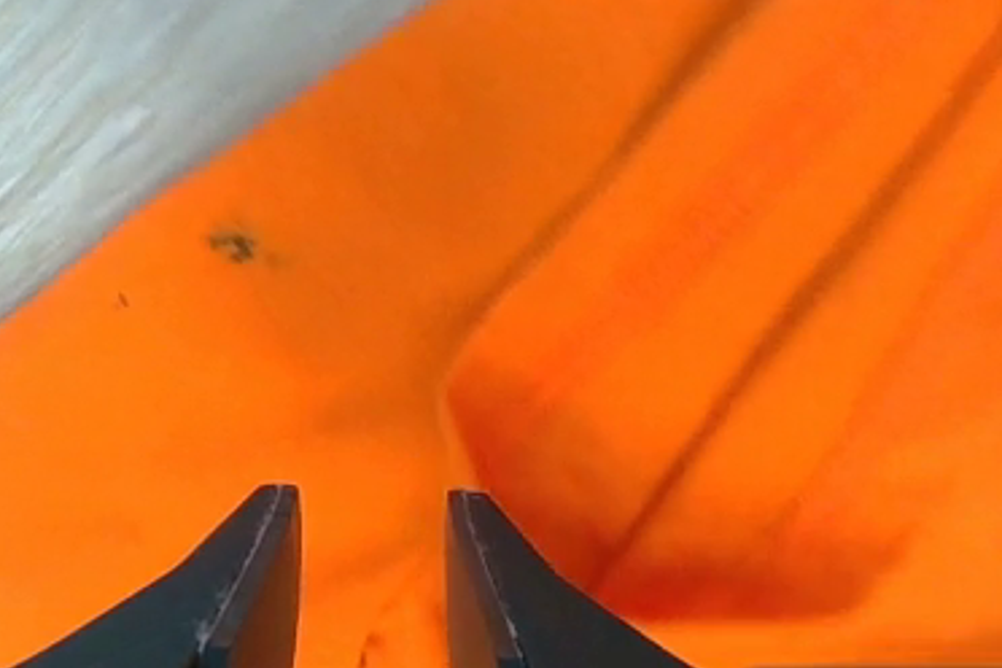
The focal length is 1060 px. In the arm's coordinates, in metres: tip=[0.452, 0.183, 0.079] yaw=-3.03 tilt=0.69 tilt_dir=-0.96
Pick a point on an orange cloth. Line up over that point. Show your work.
Orange cloth: at (779, 232)
Where the gripper would land: (465, 427)
Offset right in the picture ≈ 0.050 m
Offset up in the picture ≈ 0.038 m
Picture right, in the arm's axes = (cos(yaw), sin(yaw)) = (cos(-3.03), sin(-3.03)) = (-0.994, -0.111)
Picture up, in the arm's axes = (-sin(yaw), cos(yaw)) = (0.111, -0.994)
Move = offset right × picture right + offset up × picture up = 0.050 × (-0.994, -0.111) + 0.038 × (0.111, -0.994) = (-0.045, -0.043) m
Target = tip + move = (0.452, 0.183) + (-0.045, -0.043) = (0.407, 0.140) m
Length of the move = √((-0.045)² + (-0.043)²) = 0.062 m
Lined up before the move (within 0.02 m)? 0.062 ≥ 0.02, so no
